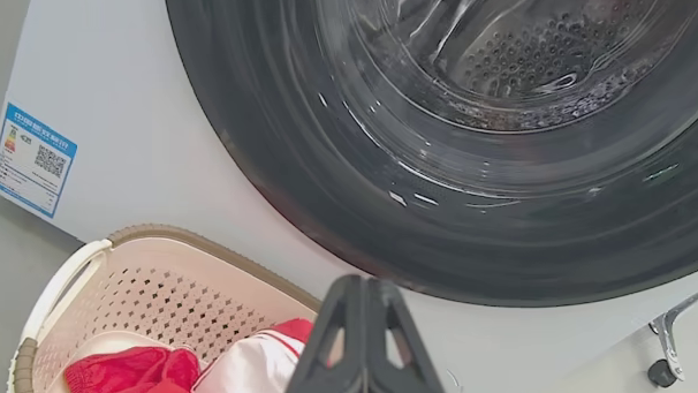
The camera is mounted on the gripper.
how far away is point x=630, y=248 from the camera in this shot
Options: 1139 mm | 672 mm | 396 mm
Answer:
396 mm
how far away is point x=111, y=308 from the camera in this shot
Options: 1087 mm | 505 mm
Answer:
505 mm
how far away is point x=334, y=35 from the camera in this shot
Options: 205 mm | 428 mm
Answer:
428 mm
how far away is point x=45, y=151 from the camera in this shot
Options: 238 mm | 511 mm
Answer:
511 mm
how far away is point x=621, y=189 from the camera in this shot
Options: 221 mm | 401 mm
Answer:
401 mm
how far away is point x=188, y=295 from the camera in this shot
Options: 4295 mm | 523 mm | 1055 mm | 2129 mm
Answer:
523 mm
